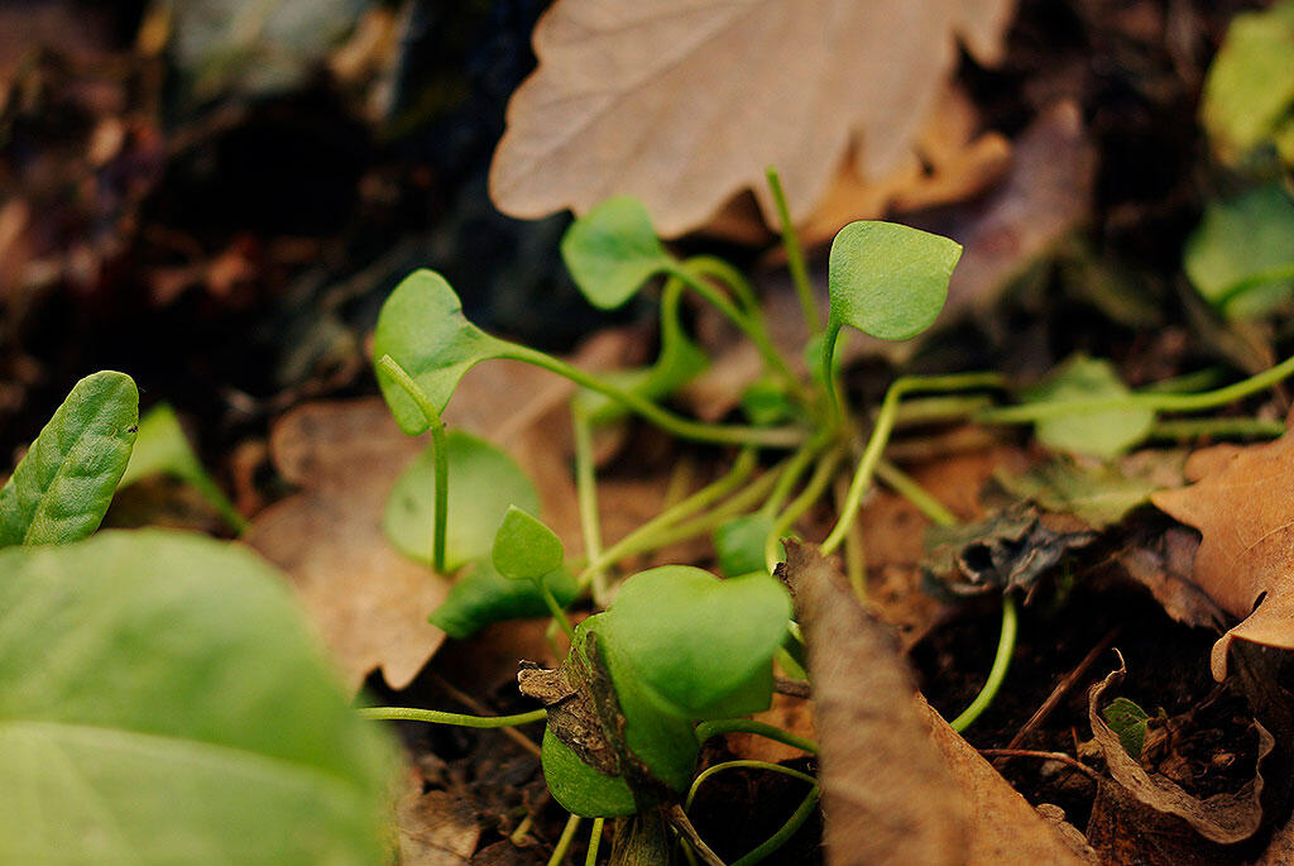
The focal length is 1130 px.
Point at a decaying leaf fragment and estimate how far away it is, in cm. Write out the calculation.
Pixel: (1169, 793)
Edges: (1087, 714), (1256, 828)
Span in pixels = √((1256 − 1087)² + (828 − 714)²) = 204 px
Actual span ≈ 2.1 cm
Depth = focal length × actual span ÷ span in pixels = 1130 × 2.1 ÷ 204 = 11.6 cm
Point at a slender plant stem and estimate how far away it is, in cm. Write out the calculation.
Pixel: (656, 411)
Edges: (501, 350), (794, 446)
Span in pixels = √((794 − 501)² + (446 − 350)²) = 308 px
Actual span ≈ 4.4 cm
Depth = focal length × actual span ÷ span in pixels = 1130 × 4.4 ÷ 308 = 16.1 cm
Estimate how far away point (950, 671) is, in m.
0.134
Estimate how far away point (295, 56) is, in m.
0.204
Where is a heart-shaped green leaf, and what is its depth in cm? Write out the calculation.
Pixel: (700, 637)
Edges: (603, 613), (772, 654)
Span in pixels = √((772 − 603)² + (654 − 613)²) = 174 px
Actual span ≈ 1.6 cm
Depth = focal length × actual span ÷ span in pixels = 1130 × 1.6 ÷ 174 = 10.4 cm
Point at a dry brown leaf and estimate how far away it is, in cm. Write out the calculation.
Pixel: (871, 733)
Edges: (809, 546), (913, 862)
Span in pixels = √((913 − 809)² + (862 − 546)²) = 333 px
Actual span ≈ 2.9 cm
Depth = focal length × actual span ÷ span in pixels = 1130 × 2.9 ÷ 333 = 9.8 cm
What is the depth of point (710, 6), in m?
0.174
